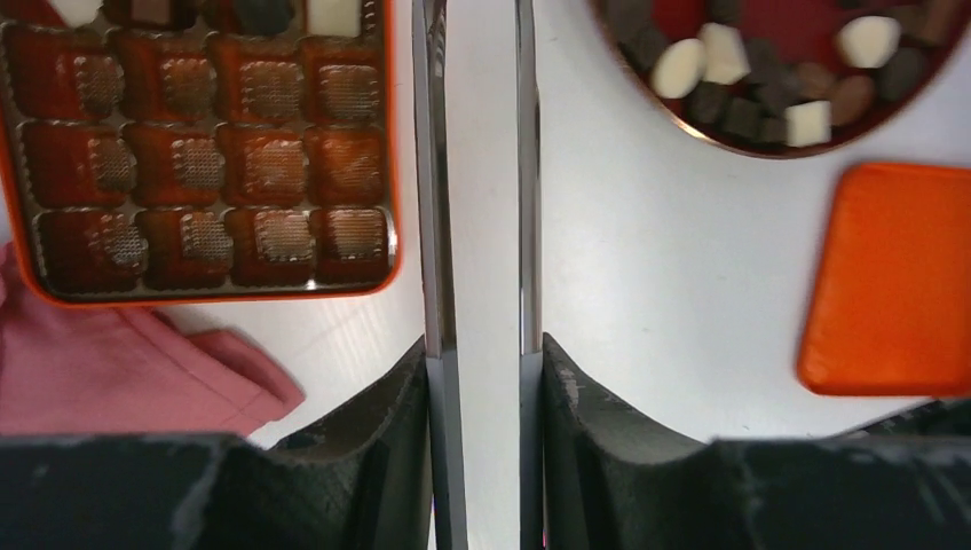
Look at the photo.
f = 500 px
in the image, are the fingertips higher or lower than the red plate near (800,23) Lower.
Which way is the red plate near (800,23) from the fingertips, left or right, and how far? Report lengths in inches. 8.4 inches to the right.
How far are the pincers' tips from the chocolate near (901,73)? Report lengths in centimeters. 37.3 centimeters.
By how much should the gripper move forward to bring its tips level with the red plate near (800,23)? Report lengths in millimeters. 262 millimeters.
